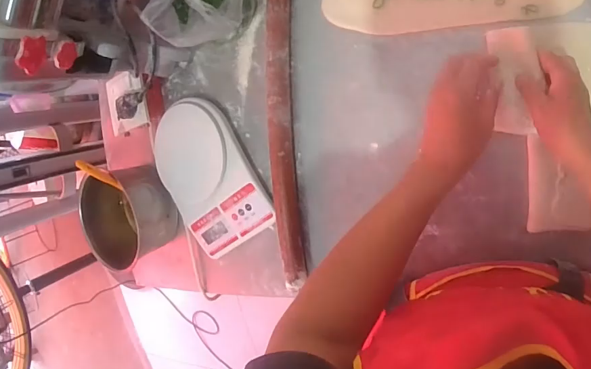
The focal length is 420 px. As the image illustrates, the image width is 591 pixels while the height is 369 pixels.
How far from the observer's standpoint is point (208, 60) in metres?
0.58

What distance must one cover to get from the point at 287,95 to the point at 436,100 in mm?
215

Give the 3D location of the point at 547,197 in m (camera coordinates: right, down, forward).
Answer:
(0.285, 0.019, 0.412)

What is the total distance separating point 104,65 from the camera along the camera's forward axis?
450 mm

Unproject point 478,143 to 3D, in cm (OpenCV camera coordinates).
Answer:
(17.4, -3.9, 36.9)

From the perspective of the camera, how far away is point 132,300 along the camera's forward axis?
6.195ft

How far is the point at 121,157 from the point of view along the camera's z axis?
2.339ft

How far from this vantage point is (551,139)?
1.037 ft

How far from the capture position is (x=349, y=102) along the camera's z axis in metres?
0.51

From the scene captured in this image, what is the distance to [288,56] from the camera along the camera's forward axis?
51.7cm

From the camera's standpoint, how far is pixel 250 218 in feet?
1.94

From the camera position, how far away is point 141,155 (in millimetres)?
719

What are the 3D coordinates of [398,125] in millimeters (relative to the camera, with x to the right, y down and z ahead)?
(123, -71, 485)
